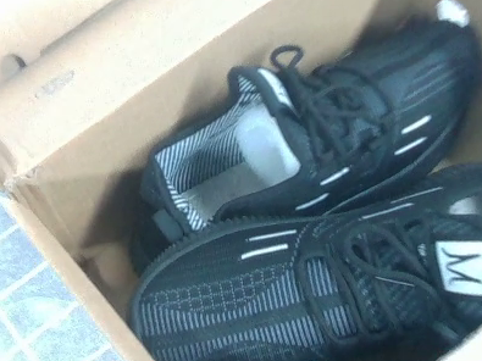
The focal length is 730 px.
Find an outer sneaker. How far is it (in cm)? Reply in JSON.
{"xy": [255, 304], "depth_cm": 39.5}
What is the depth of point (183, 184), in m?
0.467
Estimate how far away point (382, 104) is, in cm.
46.0
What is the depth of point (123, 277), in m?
0.521
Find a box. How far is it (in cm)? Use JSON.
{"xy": [57, 133], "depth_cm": 43.3}
